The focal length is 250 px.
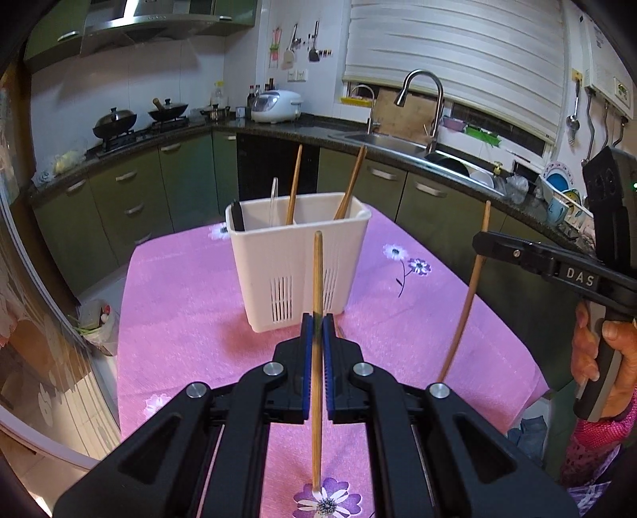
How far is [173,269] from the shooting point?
0.38 m

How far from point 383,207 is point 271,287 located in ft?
2.65

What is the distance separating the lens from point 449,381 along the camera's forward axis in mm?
257

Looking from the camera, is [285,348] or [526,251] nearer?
[285,348]

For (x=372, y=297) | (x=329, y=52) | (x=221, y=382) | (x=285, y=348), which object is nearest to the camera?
(x=285, y=348)

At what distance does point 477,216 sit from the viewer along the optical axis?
2.370 feet

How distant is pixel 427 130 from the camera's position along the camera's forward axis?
1019 mm

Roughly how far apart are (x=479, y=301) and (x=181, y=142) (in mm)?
1641

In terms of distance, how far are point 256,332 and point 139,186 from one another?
137.6cm

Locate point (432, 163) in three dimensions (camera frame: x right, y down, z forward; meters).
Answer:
(0.442, -0.369, 0.802)

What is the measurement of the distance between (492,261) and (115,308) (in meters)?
1.89

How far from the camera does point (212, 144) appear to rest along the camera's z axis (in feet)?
4.68

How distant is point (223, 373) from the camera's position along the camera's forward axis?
25.2 centimetres

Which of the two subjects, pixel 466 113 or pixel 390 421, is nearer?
pixel 390 421

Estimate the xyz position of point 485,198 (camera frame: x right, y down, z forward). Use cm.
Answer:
(58.0, -21.6, 67.2)

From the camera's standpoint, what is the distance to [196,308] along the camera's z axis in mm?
322

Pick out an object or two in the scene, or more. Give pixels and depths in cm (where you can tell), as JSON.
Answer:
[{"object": "tap", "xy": [440, 104], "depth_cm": 90.8}, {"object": "pink tablecloth", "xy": [190, 303], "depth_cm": 32.9}, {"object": "wooden chopstick", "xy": [317, 279]}, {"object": "white utensil caddy", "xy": [297, 254], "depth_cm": 23.7}, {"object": "dish rack", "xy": [561, 195]}]

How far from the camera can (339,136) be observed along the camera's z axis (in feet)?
3.44
